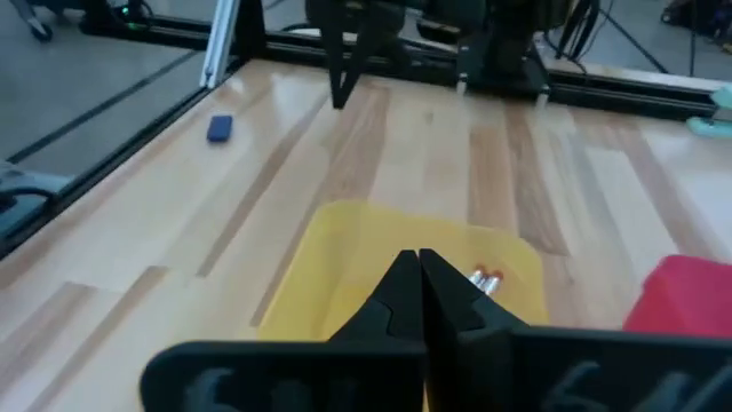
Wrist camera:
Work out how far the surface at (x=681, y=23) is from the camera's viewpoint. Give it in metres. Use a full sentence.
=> From the lens, the surface at (x=681, y=23) is about 3.924 m away.
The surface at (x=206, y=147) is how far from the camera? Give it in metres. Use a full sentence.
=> Seen from the camera, the surface at (x=206, y=147) lies at a depth of 0.372 m.
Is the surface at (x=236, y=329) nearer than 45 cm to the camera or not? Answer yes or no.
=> Yes
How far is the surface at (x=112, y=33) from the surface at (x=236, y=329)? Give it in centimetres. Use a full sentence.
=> Measured in 3D, the distance from the surface at (x=112, y=33) to the surface at (x=236, y=329) is 57.3 cm.
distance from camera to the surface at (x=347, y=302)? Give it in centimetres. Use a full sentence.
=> The distance from the camera to the surface at (x=347, y=302) is 24.7 cm.
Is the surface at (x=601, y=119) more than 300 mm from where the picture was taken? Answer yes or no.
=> Yes
